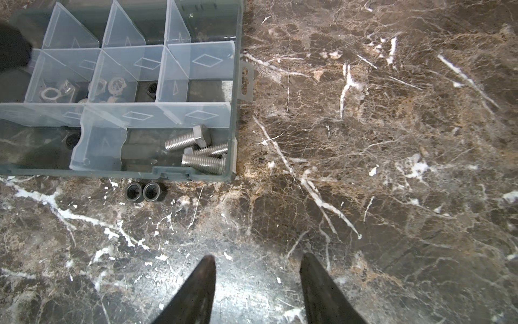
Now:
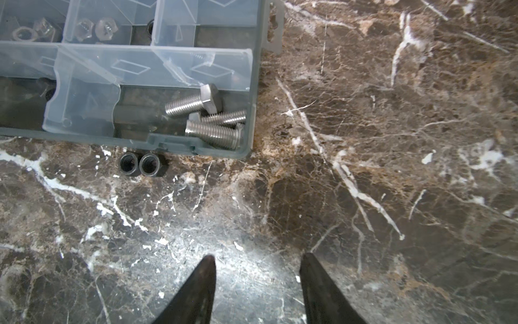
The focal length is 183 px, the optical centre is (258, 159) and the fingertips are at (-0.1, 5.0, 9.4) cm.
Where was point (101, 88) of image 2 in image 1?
[112, 131]
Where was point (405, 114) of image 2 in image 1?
[352, 138]
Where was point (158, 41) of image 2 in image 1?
[160, 98]
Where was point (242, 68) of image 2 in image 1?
[223, 114]
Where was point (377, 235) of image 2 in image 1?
[340, 236]
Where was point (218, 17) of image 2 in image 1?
[206, 73]
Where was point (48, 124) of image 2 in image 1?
[74, 164]
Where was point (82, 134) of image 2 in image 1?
[97, 170]
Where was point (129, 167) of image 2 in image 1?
[133, 195]
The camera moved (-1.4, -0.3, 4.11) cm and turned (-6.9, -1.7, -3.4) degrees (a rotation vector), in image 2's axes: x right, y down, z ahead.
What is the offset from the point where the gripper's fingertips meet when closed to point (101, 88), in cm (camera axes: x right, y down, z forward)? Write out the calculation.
Match in image 1: (112, 131)
Lens distortion: small
Without the rotation = (112, 131) rotated by (6.9, 1.7, 3.4) degrees = (119, 100)
Parallax in x = 119 - 101 = 18 px
Pixels from centre = 119 - 258 = -139 px
Depth = (focal length * move right - pixels from centre * move ahead) / parallax = (183 * (-1.4) - (-139) * 4.11) / 18 = (-256.2 - (-571.29)) / 18 = 315.09 / 18 = 17.5 cm
Right of the camera: about -15.1 cm
Down from the camera: about -6.4 cm
Offset = (right, down, depth) - fingertips = (-15.1, -6.4, 17.5) - (-0.1, 5.0, 9.4) = (-15.0, -11.4, 8.1) cm
Between the fingers? no
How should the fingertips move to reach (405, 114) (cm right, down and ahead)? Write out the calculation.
Match in image 1: (352, 138)
Lens distortion: small
Without the rotation = (352, 138) rotated by (6.9, 1.7, 3.4) degrees = (363, 121)
Parallax in x = 363 - 405 = -42 px
Pixels from centre = 363 - 258 = 105 px
Depth = (focal length * move right - pixels from centre * move ahead) / parallax = (183 * (-1.4) - 105 * 4.11) / (-42) = (-256.2 - 431.55) / (-42) = -687.75 / (-42) = 16.4 cm
Right of the camera: about 13.2 cm
Down from the camera: about -3.8 cm
Offset = (right, down, depth) - fingertips = (13.2, -3.8, 16.4) - (-0.1, 5.0, 9.4) = (13.3, -8.8, 7.0) cm
Between the fingers? no
